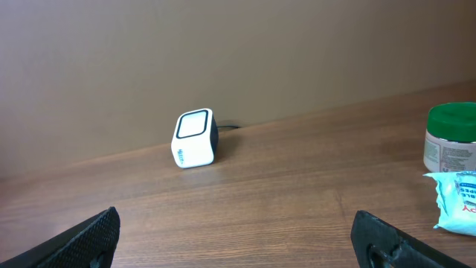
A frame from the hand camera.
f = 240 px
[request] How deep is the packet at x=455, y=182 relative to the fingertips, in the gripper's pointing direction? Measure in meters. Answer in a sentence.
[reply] Moving straight along its axis, the tool tip reaches the level of the packet at x=455, y=182 after 0.148 m.
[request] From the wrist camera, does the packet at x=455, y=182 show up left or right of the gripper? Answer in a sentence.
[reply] Measured against the claw, the packet at x=455, y=182 lies right.
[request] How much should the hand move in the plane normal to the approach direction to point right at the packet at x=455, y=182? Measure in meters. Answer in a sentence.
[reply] To line the gripper up with the packet at x=455, y=182 in its own frame, it should move 0.243 m to the right and 0.089 m down.
